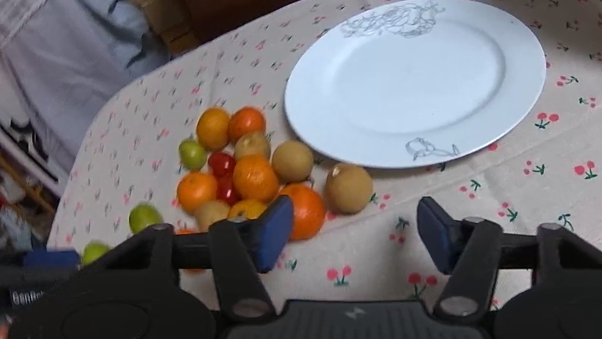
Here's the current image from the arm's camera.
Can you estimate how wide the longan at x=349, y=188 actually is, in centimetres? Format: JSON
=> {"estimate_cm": 2.9}
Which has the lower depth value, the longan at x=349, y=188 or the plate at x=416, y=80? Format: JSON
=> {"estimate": "longan"}
